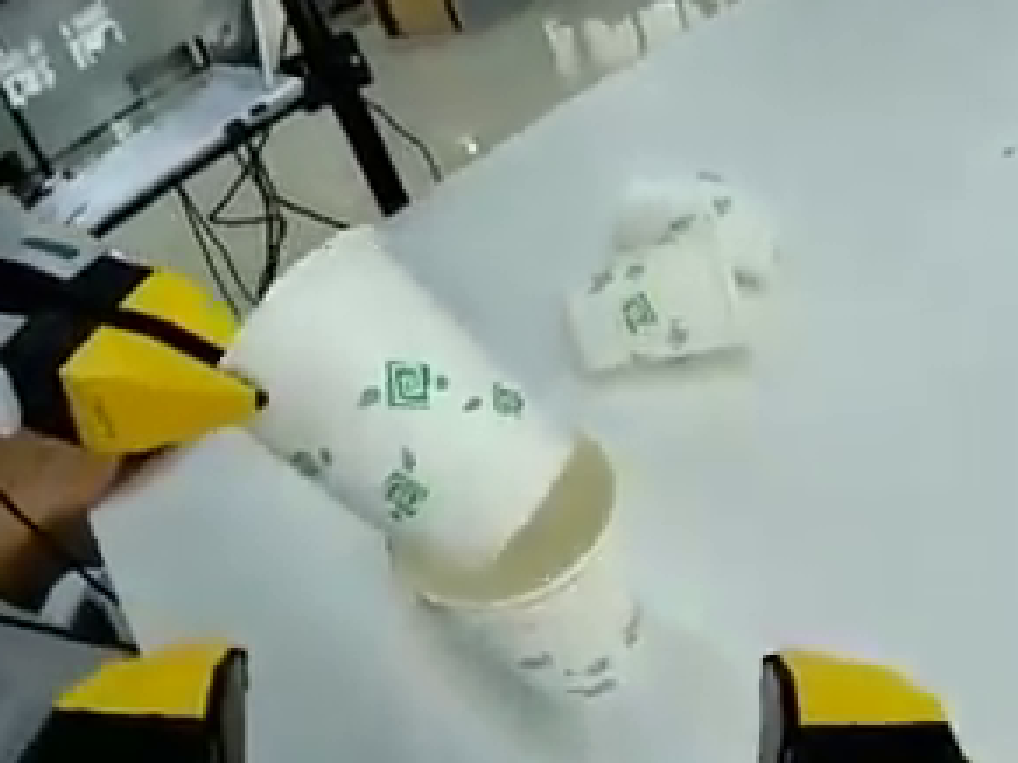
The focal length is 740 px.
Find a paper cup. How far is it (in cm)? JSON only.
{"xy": [390, 404], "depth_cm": 17.9}
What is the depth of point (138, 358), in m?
0.164
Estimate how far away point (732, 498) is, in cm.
30.3
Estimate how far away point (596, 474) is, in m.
0.206
